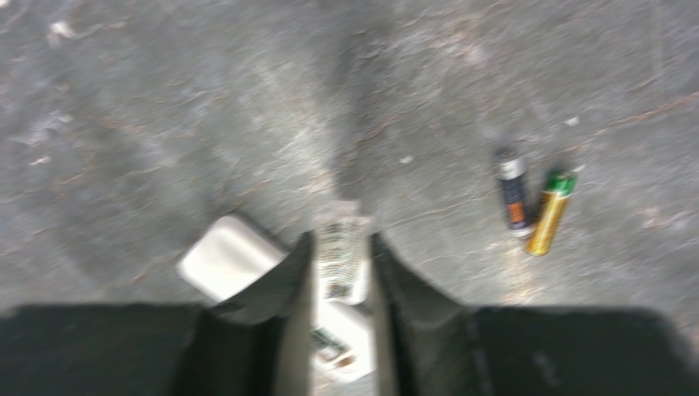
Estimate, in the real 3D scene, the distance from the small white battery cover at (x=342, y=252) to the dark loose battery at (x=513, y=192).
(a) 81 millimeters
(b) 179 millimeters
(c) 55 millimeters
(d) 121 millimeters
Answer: a
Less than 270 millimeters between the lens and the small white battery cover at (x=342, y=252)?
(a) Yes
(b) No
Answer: a
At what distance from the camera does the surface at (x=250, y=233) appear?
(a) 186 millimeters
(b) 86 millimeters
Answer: a
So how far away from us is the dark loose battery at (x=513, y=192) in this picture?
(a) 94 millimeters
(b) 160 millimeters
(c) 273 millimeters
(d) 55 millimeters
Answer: b
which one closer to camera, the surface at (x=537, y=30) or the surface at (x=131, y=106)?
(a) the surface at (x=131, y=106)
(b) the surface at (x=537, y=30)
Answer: b
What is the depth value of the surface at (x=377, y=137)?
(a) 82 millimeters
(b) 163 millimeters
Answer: b
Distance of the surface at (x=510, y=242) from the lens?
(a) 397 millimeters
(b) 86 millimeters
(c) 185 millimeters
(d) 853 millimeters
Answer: c
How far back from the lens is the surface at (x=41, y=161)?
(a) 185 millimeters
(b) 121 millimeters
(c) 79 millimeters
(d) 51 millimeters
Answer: a
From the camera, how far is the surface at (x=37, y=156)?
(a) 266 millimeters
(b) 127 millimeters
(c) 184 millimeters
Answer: c
